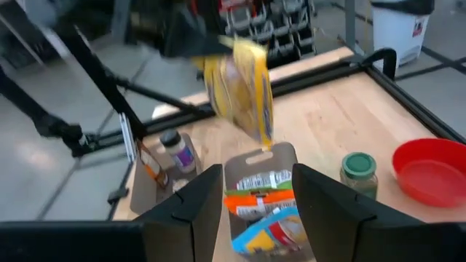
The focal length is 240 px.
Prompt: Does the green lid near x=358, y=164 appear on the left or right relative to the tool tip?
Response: right

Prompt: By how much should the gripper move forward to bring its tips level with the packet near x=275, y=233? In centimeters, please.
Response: around 14.8 centimeters

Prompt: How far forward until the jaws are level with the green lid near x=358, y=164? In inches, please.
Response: around 8.2 inches

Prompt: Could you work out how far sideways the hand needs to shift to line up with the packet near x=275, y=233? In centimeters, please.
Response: 4.4 centimeters to the right

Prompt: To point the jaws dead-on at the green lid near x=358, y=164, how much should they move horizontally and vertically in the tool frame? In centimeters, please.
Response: 17.0 centimeters to the right, then 10.7 centimeters down

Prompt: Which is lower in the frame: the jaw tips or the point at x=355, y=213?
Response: the point at x=355, y=213

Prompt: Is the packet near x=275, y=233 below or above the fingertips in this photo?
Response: below

